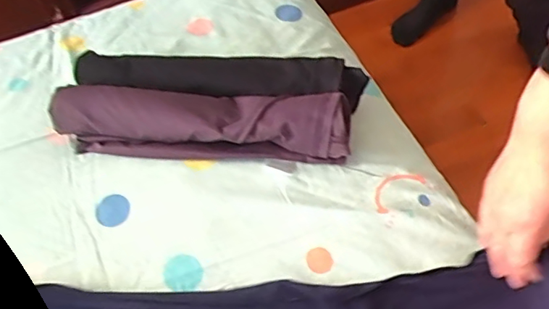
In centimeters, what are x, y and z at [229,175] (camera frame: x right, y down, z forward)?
(-5.6, 2.7, 68.5)

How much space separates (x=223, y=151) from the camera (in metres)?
0.69

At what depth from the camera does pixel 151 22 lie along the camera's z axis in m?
0.92

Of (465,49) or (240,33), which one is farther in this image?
(465,49)

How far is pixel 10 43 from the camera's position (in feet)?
2.94

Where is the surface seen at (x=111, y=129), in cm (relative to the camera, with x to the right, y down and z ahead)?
(-21.1, -3.2, 71.2)

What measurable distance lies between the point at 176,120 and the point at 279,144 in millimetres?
132

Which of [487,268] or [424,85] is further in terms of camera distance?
[424,85]

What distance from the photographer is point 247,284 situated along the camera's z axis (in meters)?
0.60

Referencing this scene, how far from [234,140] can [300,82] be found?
11.5 centimetres

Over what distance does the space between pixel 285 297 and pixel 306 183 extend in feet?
0.53

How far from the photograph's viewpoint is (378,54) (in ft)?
4.99

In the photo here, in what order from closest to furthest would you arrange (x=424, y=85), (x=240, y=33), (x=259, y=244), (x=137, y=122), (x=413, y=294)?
(x=413, y=294)
(x=259, y=244)
(x=137, y=122)
(x=240, y=33)
(x=424, y=85)

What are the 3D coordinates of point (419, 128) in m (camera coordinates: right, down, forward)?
(0.375, -0.068, 1.417)

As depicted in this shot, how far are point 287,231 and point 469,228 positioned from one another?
0.21 m

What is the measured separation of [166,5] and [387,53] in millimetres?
769

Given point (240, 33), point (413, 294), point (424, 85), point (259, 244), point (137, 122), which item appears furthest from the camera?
point (424, 85)

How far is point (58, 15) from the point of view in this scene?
127.5 centimetres

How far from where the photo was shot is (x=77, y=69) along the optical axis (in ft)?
2.61

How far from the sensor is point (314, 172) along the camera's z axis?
0.69 metres

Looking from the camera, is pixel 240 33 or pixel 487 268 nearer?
pixel 487 268

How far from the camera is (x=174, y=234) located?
0.64 metres

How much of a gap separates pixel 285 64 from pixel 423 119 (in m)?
0.80
